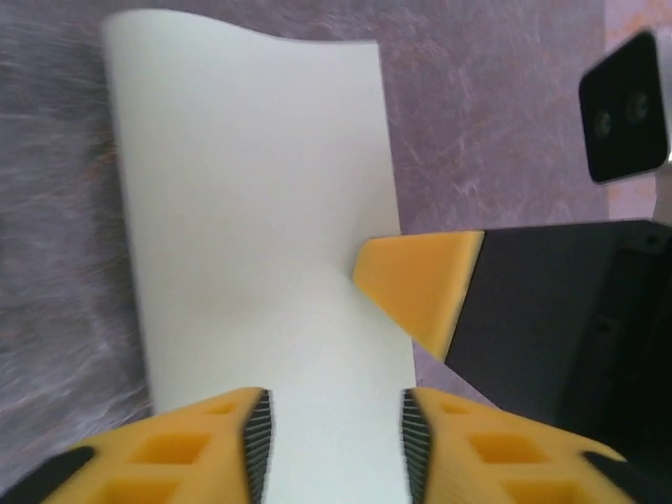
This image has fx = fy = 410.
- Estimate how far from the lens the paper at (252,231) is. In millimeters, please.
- 155 mm
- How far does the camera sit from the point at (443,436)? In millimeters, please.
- 68 mm
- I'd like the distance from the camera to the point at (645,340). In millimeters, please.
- 101 mm
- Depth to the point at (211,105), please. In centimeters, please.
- 13.8 cm
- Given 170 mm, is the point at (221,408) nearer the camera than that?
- yes
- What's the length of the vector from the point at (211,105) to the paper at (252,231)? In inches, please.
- 1.8 in
